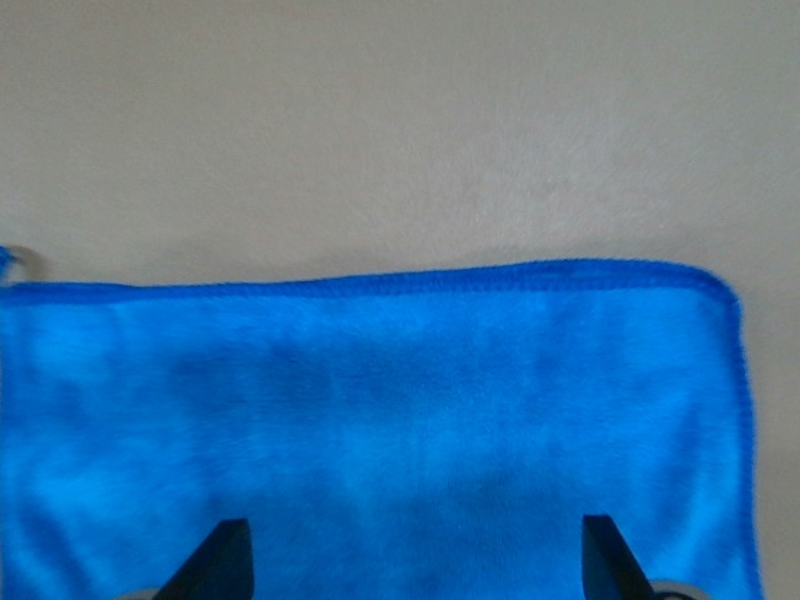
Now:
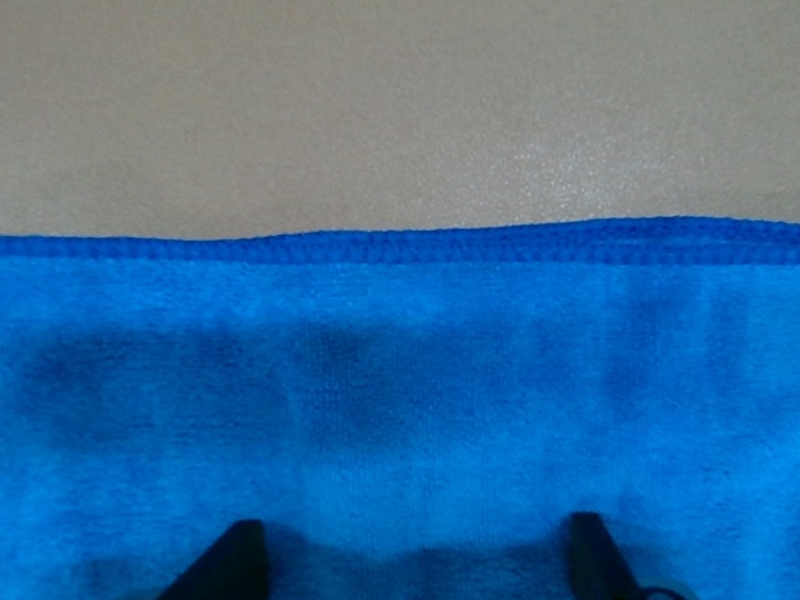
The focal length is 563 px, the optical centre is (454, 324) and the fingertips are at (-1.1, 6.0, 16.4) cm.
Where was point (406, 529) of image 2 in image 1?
[410, 463]
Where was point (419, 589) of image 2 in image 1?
[419, 502]
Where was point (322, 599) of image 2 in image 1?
[355, 510]
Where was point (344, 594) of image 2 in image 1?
[369, 506]
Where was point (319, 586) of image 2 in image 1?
[353, 501]
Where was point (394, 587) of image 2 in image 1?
[402, 501]
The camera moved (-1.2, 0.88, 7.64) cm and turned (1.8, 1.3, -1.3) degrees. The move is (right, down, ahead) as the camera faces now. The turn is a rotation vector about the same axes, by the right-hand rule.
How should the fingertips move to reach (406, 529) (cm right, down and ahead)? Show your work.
Match in image 1: (410, 463)
Lens distortion: small
Without the rotation = (410, 463) rotated by (-1.8, -1.3, 1.3) degrees = (393, 481)
Disparity in y = 481 - 529 = -48 px
Pixels from centre = 481 - 324 = 157 px
Depth = (focal length * move down - pixels from centre * move ahead) / disparity = (563 * 0.88 - 157 * 7.64) / (-48) = (495.44 - 1199.48) / (-48) = -704.04 / (-48) = 14.7 cm
Right of the camera = (x - centre x) * depth / focal length = (406 - 454) * 14.7 / 563 = -1.3 cm
Down from the camera = (y - centre y) * depth / focal length = (529 - 324) * 14.7 / 563 = 5.4 cm
Offset = (right, down, depth) - fingertips = (-1.3, 5.4, 14.7) - (-1.1, 6.0, 16.4) = (-0.2, -0.6, -1.7) cm
Between the fingers? yes
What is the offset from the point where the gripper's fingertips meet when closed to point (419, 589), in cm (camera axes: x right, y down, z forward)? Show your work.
Match in image 1: (419, 502)
Lens distortion: small
Without the rotation = (419, 502) rotated by (-1.8, -1.3, 1.3) degrees = (401, 521)
Disparity in y = 521 - 589 = -68 px
Pixels from centre = 521 - 324 = 197 px
Depth = (focal length * move down - pixels from centre * move ahead) / disparity = (563 * 0.88 - 197 * 7.64) / (-68) = (495.44 - 1505.08) / (-68) = -1009.64 / (-68) = 14.8 cm
Right of the camera = (x - centre x) * depth / focal length = (419 - 454) * 14.8 / 563 = -0.9 cm
Down from the camera = (y - centre y) * depth / focal length = (589 - 324) * 14.8 / 563 = 7.0 cm
Offset = (right, down, depth) - fingertips = (-0.9, 7.0, 14.8) - (-1.1, 6.0, 16.4) = (0.2, 1.0, -1.6) cm
Between the fingers? yes
